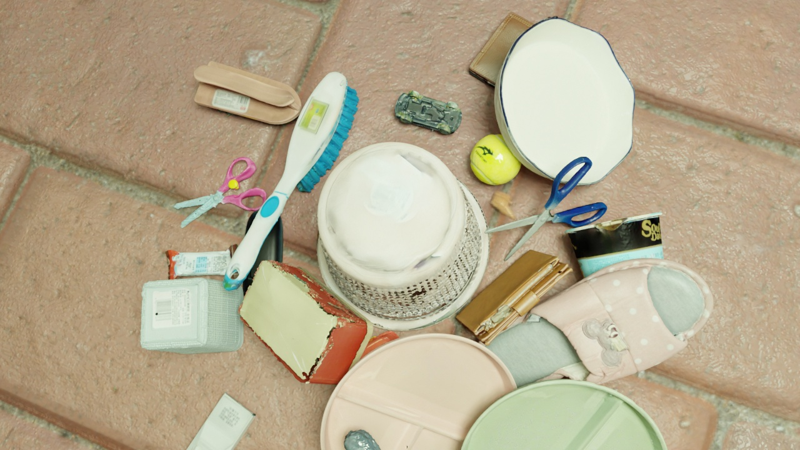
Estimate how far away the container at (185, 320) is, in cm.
70.1
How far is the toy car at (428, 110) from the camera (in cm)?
77.1
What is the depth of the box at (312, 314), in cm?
66.4
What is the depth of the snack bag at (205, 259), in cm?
75.8
